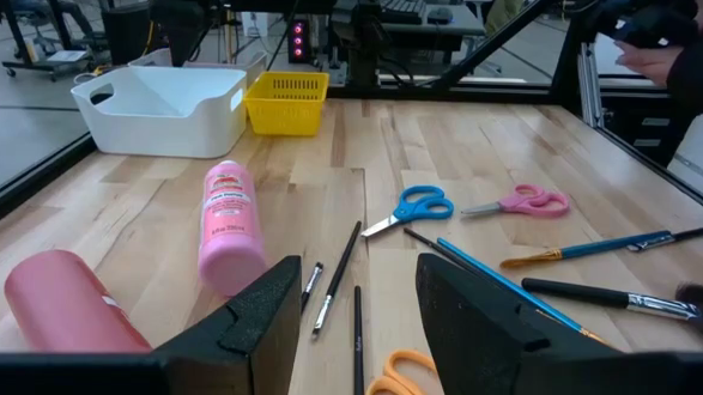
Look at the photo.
For an observer way out past the blue scissors at pixel (411,211) and the orange scissors at pixel (392,383), facing the camera, which would be the foreground object, the blue scissors at pixel (411,211) or the orange scissors at pixel (392,383)? the blue scissors
If the two were slid sideways, each keeping its distance from the camera, until they overlapped in the picture, which of the orange scissors at pixel (392,383) or the blue scissors at pixel (411,211) would be on top? the orange scissors
In a left-right mirrored copy of the photo, which side of the orange scissors at pixel (392,383) is the pink tube at pixel (71,316) on, left or right? right
Shifting the orange scissors at pixel (392,383) which way, left or right in the camera view, would widen the horizontal gap between it and the pink tube at pixel (71,316)? right
Scanning this photo from top to bottom, which of the orange scissors at pixel (392,383) or the blue scissors at pixel (411,211) do you reach last? the orange scissors
